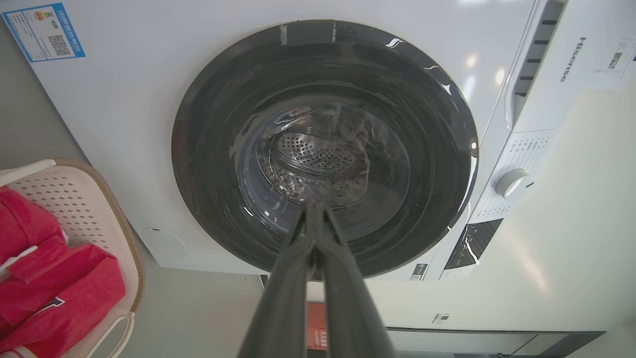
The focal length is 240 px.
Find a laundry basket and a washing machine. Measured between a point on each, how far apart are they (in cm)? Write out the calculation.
Laundry basket: at (60, 183), depth ≈ 33.3 cm
Washing machine: at (246, 107), depth ≈ 34.3 cm
Gap in the image plane ≈ 29.0 cm
Depth gap = 34.3 - 33.3 = 1.0 cm
Total distance = sqrt(gap in the image plane^2 + depth gap^2) = sqrt(29.0^2 + 1.0^2) = 29.0 cm
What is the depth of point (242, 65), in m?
0.30
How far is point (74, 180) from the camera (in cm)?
33.6
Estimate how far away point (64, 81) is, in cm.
35.2
